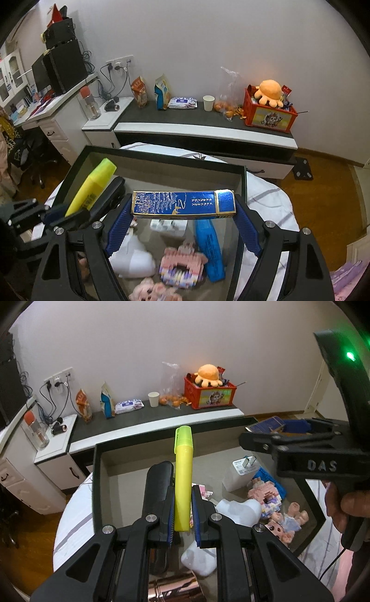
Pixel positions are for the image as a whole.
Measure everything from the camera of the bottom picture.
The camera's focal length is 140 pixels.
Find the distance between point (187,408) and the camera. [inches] 36.3 in
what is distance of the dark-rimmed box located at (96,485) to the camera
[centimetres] 15.1 cm
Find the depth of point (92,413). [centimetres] 86.7 cm
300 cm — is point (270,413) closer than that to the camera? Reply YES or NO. YES
